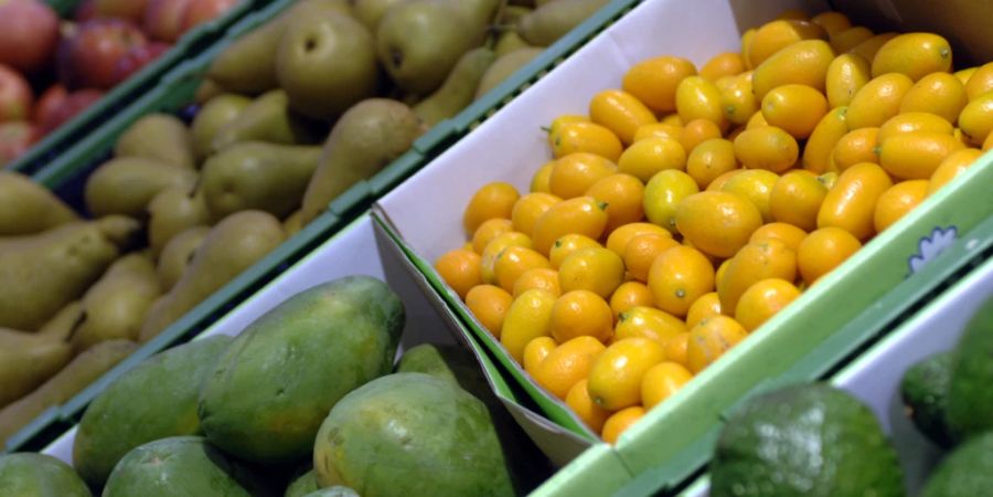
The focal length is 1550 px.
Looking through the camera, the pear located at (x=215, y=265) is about 81.9 centimetres away.
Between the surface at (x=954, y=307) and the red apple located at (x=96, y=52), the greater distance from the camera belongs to the red apple located at (x=96, y=52).
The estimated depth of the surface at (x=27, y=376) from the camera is 87.3 centimetres.
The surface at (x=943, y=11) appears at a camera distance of 67.0 centimetres.
